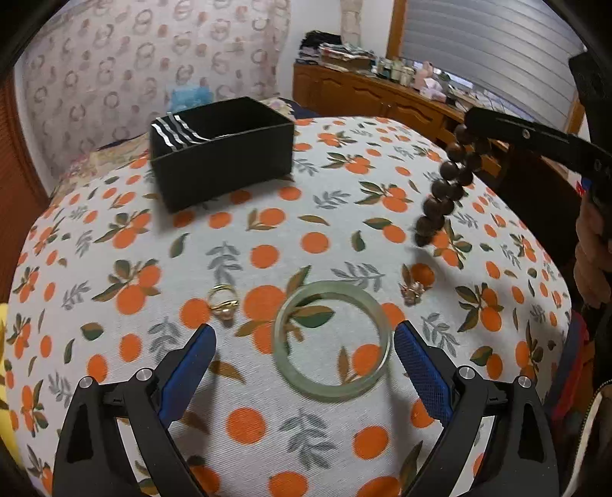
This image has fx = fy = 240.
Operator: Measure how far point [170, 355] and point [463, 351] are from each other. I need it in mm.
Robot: approx. 176 mm
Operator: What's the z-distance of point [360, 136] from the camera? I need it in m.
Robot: approx. 0.310 m
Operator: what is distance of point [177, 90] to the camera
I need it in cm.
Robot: approx. 132.0 cm
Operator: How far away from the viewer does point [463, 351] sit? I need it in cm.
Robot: approx. 13.0 cm
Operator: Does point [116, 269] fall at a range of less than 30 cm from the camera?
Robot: yes
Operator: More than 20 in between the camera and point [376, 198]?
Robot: no
